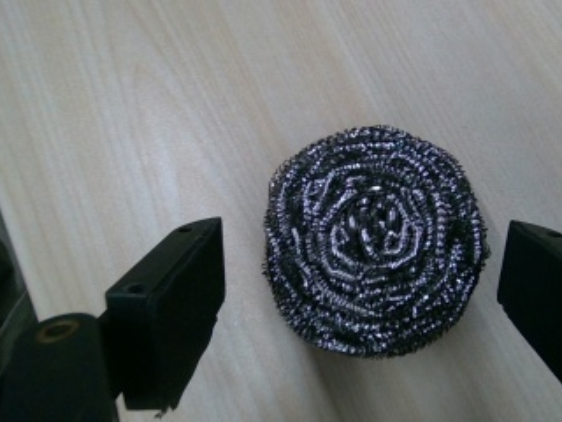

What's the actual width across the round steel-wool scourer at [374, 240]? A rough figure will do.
5 centimetres
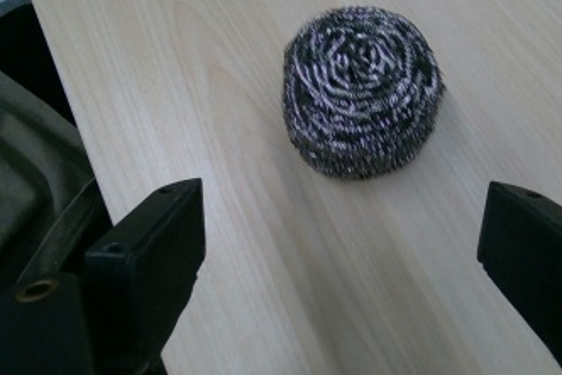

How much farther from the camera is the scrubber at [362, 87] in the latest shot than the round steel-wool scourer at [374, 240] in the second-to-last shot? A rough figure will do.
3 centimetres
